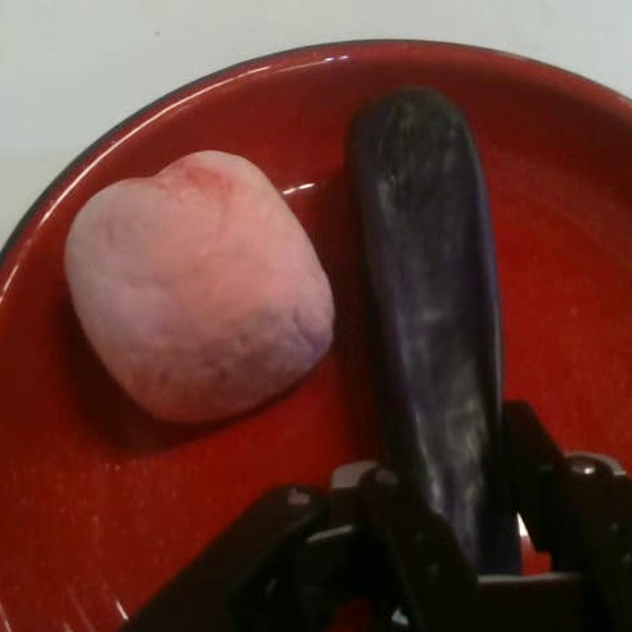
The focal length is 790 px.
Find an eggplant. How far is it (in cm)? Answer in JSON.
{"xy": [457, 361], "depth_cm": 18.8}
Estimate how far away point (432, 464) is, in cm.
17.7
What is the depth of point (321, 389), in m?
0.242
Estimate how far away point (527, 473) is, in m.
0.155
